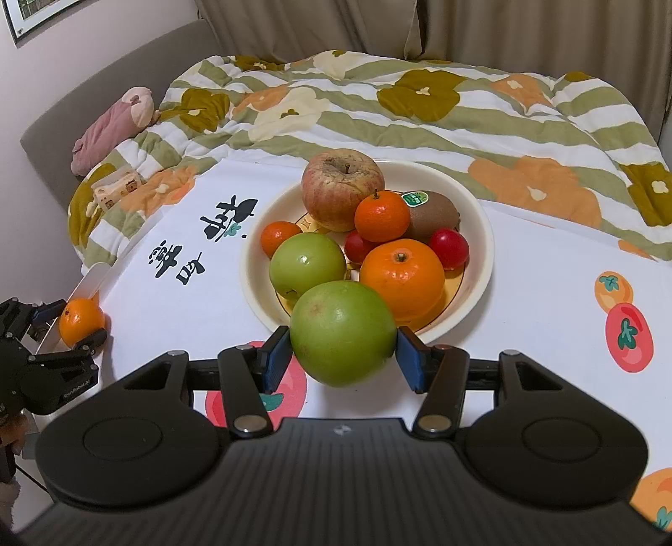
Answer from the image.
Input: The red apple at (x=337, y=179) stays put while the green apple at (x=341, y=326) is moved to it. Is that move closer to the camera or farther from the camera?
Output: farther
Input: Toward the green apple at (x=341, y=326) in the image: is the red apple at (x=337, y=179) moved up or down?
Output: down
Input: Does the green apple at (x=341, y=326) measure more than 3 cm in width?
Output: yes
